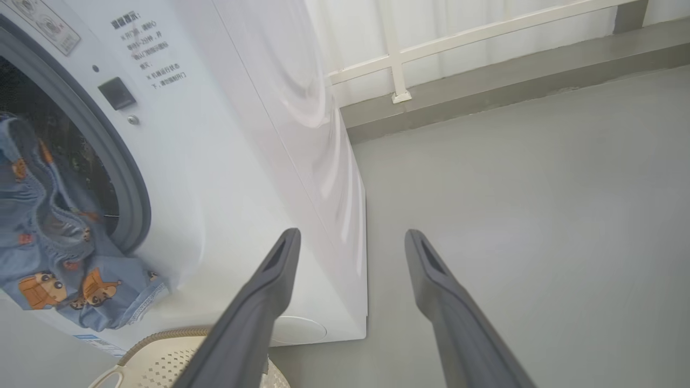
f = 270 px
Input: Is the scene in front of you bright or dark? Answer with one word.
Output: Bright
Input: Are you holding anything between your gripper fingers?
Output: No, there is nothing between your gripper fingers.
Input: Compute the norm of the vector from the surface at (292, 164) to the white railing post located at (399, 97). Tell me briefly.
Output: Around 93.0 cm.
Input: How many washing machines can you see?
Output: You can see one washing machine.
Input: Estimate how far from the lens the surface at (605, 117) is. Tell me briefly.
Output: 73.9 cm, roughly.
